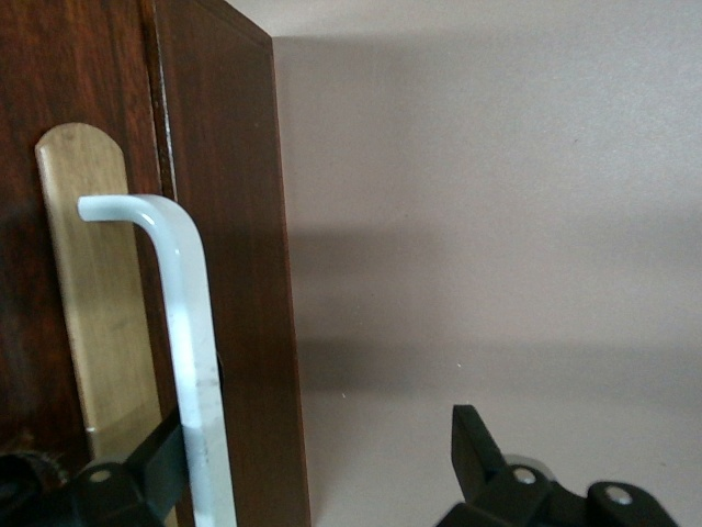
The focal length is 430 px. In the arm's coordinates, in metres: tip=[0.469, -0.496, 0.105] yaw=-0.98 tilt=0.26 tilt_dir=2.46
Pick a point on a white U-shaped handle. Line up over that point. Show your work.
White U-shaped handle: at (169, 225)
Going straight down, the gripper lands at: (381, 337)
Error right in the picture ~ -0.030 m
Error up in the picture ~ 0.081 m
Picture right, in the arm's axes = (cos(yaw), sin(yaw)) = (cos(-0.98), sin(-0.98)) = (0.557, -0.830)
Picture up, in the arm's axes = (-sin(yaw), cos(yaw)) = (0.830, 0.557)
Move = error right * picture right + error up * picture up = -0.030 * (0.557, -0.830) + 0.081 * (0.830, 0.557) = (0.051, 0.070) m
Goal = tip + move = (0.469, -0.496) + (0.051, 0.070) = (0.520, -0.426) m
Distance to move = sqrt(0.051**2 + 0.070**2) = 0.087 m
Lined up before the move (within 0.02 m)? 0.087 >= 0.02, so no
